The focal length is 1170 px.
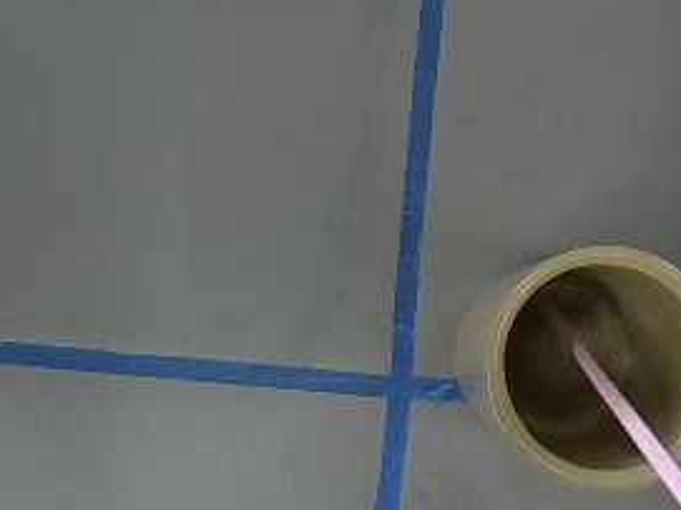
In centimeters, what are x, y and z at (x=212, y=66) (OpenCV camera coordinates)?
(-5.5, -8.1, 51.9)

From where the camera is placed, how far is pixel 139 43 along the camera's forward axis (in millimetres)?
520

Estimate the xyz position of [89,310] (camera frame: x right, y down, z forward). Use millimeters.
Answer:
(-109, 24, 514)

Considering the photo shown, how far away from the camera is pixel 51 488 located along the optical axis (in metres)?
0.51

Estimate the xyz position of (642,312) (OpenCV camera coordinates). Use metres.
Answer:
(0.119, 0.023, 0.457)

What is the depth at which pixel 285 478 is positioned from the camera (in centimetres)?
50.9

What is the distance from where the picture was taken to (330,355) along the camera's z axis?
1.678ft

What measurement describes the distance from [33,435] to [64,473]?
0.02m

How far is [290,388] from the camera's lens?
1.677ft

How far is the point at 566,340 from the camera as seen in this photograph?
45.2cm

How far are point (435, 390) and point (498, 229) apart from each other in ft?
0.25

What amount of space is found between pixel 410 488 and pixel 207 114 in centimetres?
18.6

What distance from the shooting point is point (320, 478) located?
1.669 ft

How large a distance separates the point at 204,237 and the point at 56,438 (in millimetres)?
109

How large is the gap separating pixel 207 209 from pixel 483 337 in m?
0.16

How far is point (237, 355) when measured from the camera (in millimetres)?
512

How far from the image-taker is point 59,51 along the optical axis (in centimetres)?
52.0

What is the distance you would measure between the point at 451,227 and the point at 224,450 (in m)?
0.14
